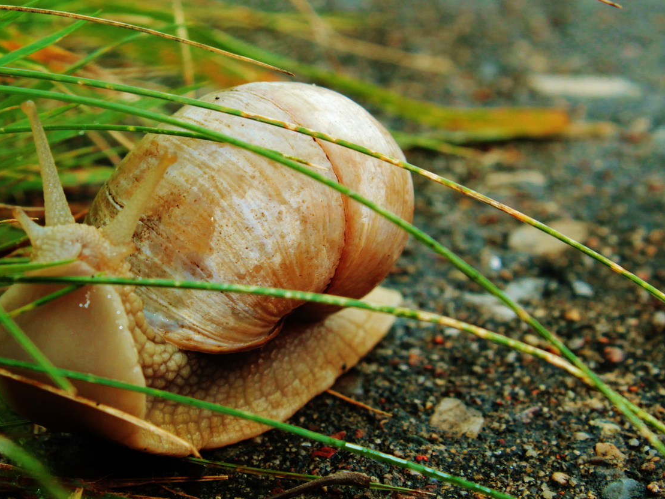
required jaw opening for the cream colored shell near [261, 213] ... 3.8 centimetres
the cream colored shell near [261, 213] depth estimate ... 13.2 centimetres
